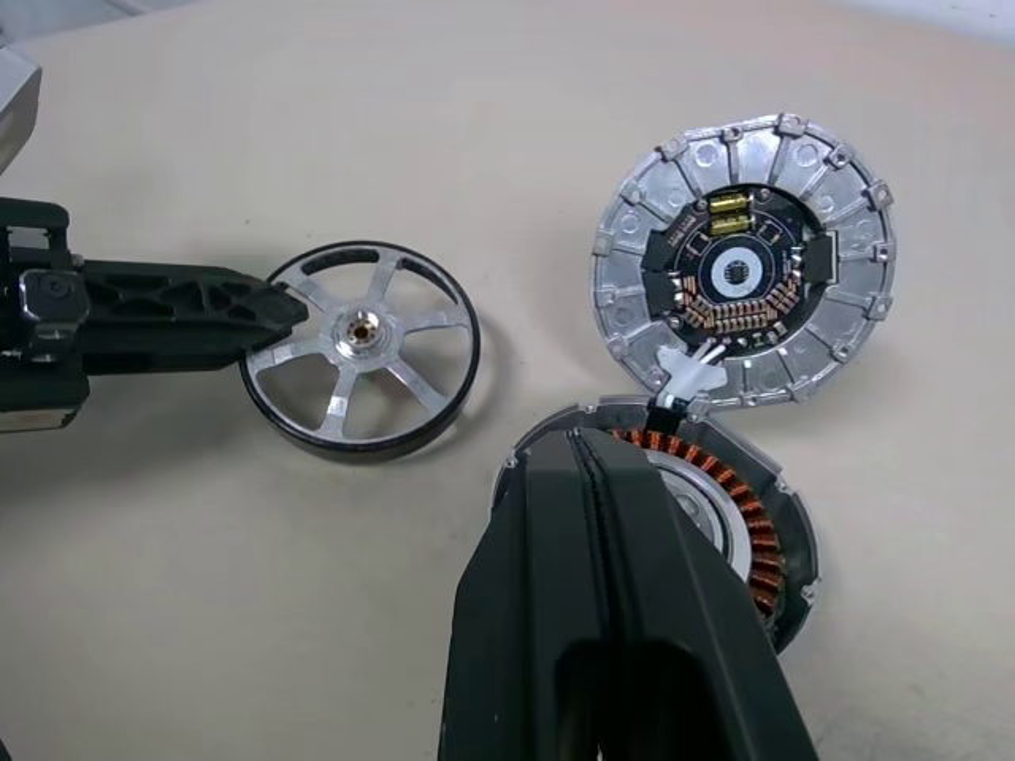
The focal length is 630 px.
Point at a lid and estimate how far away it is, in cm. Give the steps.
Position in the image: (746, 246)
Edges: (592, 283), (895, 243)
Size in pixels = √((895 − 592)² + (283 − 243)²) = 306 px
Actual size ≈ 8.7 cm
Distance = focal length × actual size ÷ size in pixels = 630 × 8.7 ÷ 306 = 17.9 cm
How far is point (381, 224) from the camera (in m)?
0.30
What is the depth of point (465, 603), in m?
0.07
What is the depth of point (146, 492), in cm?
20.0
